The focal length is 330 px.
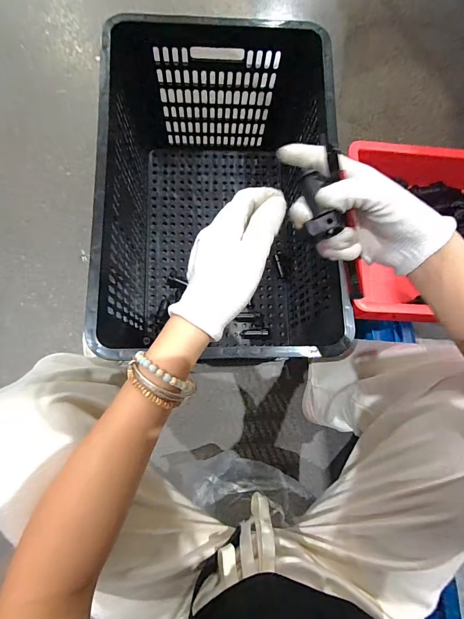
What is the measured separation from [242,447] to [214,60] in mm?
768

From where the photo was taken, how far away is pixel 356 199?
0.830 feet

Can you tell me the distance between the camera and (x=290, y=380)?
0.743 m

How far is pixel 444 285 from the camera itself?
27.1 cm

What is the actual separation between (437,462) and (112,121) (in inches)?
24.19

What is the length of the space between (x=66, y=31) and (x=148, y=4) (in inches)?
9.29

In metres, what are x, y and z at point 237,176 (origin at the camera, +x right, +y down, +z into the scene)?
(0.013, -0.331, 0.820)

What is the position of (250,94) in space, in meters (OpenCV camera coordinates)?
(0.037, -0.435, 0.665)

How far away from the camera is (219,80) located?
63.3 cm

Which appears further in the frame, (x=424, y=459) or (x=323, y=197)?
(x=424, y=459)

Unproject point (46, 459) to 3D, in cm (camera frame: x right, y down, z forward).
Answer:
(-14.9, 12.1, 25.9)

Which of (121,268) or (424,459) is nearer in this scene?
(424,459)

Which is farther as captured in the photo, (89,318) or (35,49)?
(35,49)

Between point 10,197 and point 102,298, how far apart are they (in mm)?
534

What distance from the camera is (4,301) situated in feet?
2.387

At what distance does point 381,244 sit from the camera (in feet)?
0.937

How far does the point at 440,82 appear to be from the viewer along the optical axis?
0.914 meters

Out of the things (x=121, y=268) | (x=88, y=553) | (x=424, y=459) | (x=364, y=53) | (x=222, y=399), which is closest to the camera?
(x=88, y=553)

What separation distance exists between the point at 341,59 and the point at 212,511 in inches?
46.09

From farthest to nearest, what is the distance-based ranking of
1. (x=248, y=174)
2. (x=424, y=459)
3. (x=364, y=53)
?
(x=364, y=53) → (x=248, y=174) → (x=424, y=459)

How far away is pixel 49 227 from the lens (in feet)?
2.561

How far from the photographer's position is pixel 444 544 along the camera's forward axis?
0.329 metres

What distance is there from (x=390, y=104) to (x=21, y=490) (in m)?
1.110
